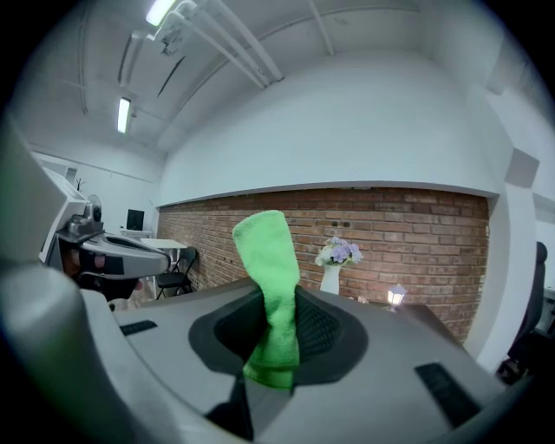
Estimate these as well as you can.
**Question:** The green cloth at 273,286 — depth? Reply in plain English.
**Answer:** Relative to the camera, the green cloth at 273,286 sits at a depth of 0.090 metres.

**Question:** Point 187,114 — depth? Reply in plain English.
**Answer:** Relative to the camera, point 187,114 sits at a depth of 1.832 metres.

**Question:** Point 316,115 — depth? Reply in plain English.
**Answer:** Relative to the camera, point 316,115 sits at a depth of 0.768 metres.

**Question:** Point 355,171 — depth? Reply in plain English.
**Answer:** Relative to the camera, point 355,171 sits at a depth of 0.622 metres.

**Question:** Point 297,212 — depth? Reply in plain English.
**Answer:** Relative to the camera, point 297,212 sits at a depth of 0.914 metres.

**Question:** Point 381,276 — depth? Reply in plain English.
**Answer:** Relative to the camera, point 381,276 sits at a depth of 0.607 metres.

